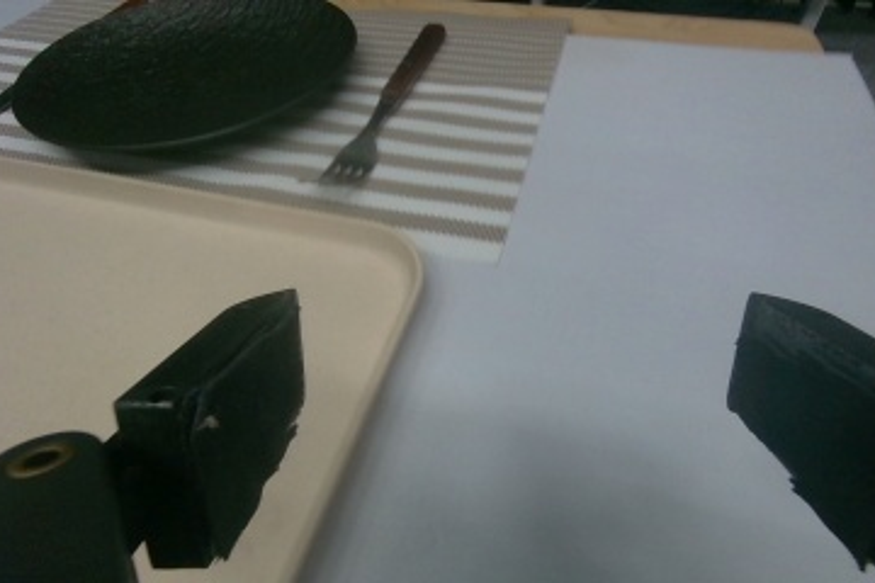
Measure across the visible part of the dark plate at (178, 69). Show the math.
Actual size ~ 20.1 cm
Opposite edges: (23, 75), (339, 75)
Size in the image = 339 - 23 = 316 px
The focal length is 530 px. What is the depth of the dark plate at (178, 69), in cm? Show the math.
Depth = focal length * actual size / size in the image = 530 * 20.1 / 316 = 33.7 cm
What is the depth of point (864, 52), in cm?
158.2
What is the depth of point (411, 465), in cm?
18.0
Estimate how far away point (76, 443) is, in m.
0.062
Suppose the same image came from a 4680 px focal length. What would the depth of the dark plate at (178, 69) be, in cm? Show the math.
Depth = focal length * actual size / size in the image = 4680 * 20.1 / 316 = 297.7 cm
